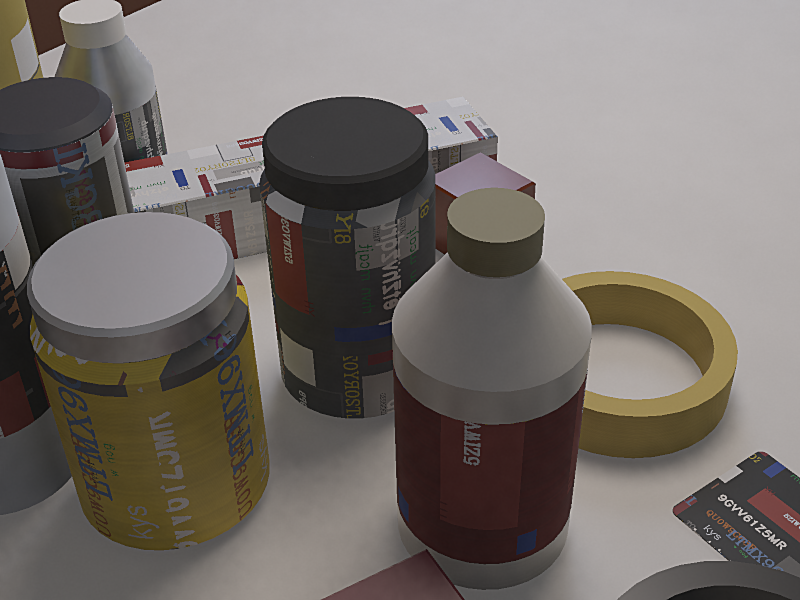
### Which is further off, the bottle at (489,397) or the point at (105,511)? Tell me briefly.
The point at (105,511), by depth.

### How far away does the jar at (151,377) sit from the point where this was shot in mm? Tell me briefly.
It's 359 mm away.

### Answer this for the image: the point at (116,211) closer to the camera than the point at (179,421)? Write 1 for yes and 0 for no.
0

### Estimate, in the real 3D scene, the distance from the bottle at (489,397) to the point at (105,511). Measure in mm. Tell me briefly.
Just about 157 mm.

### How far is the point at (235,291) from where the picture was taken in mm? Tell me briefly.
I'd estimate 381 mm.

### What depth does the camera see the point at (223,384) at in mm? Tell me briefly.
The point at (223,384) sits about 379 mm away.

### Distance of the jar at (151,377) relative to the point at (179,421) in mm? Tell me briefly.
Close to 22 mm.

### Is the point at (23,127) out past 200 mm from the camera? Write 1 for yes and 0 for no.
1

